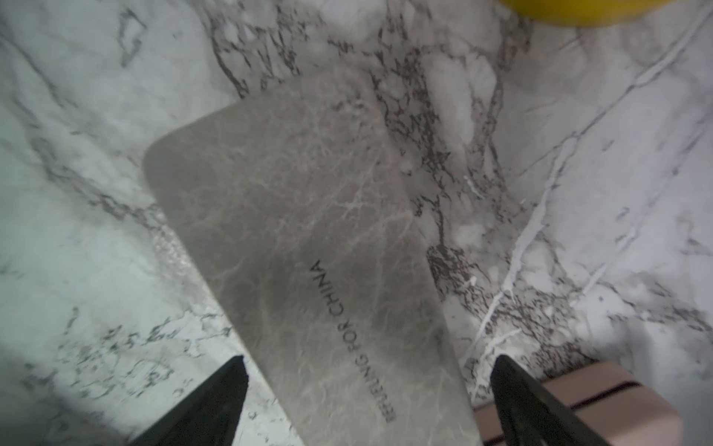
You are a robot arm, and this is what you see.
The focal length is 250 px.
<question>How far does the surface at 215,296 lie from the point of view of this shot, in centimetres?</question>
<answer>7.4 cm.</answer>
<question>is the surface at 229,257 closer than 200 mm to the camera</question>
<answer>Yes.</answer>
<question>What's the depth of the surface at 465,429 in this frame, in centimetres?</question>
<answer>10.0 cm.</answer>
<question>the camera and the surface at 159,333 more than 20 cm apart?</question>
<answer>No.</answer>
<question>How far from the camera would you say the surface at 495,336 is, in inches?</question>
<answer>5.2 in.</answer>
